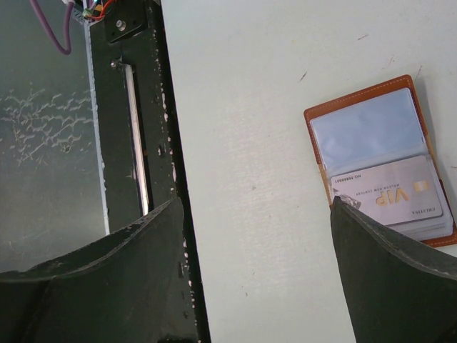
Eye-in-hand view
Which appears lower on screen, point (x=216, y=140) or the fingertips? the fingertips
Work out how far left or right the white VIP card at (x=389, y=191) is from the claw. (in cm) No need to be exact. right: 12 centimetres
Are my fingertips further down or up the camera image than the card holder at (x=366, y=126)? down
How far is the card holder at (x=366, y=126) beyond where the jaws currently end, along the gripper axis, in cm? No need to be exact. 13 centimetres
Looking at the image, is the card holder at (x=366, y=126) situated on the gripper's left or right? right
